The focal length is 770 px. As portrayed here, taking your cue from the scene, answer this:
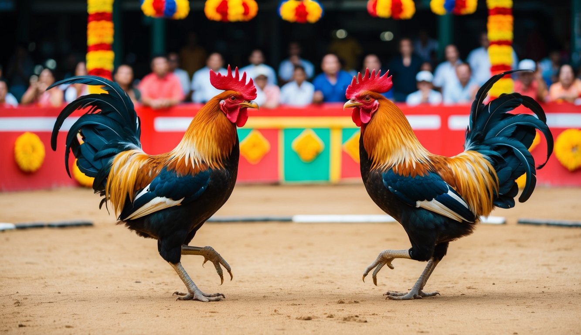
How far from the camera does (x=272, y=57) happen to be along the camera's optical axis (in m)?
19.2

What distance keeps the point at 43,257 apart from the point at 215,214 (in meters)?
3.27

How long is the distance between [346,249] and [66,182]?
687 cm

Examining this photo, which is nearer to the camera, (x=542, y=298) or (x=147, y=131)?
(x=542, y=298)

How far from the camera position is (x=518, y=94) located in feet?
19.7

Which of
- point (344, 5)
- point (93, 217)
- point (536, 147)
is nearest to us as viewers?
point (93, 217)

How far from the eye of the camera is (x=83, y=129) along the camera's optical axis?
6.25 m

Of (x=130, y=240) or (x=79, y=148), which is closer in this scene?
(x=79, y=148)

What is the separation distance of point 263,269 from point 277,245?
1286 mm

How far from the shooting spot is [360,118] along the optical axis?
5957 millimetres

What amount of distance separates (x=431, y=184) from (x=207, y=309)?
6.09 ft

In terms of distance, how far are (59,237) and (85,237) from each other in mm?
296

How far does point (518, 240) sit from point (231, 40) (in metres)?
12.5

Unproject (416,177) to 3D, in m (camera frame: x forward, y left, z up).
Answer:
(5.66, -0.92, -0.07)

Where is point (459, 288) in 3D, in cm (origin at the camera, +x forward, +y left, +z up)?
(627, -138, -98)

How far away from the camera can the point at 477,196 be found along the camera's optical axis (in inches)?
230

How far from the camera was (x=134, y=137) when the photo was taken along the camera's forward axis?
6.41 m

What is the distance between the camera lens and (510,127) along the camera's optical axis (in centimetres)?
606

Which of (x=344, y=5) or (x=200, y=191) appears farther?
(x=344, y=5)

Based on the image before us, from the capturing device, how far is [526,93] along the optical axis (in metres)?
13.0

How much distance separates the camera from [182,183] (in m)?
5.62

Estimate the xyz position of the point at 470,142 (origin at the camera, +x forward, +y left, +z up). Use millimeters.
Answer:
(6254, -1469, 204)

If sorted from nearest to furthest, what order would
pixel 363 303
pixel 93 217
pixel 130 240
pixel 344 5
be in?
pixel 363 303
pixel 130 240
pixel 93 217
pixel 344 5
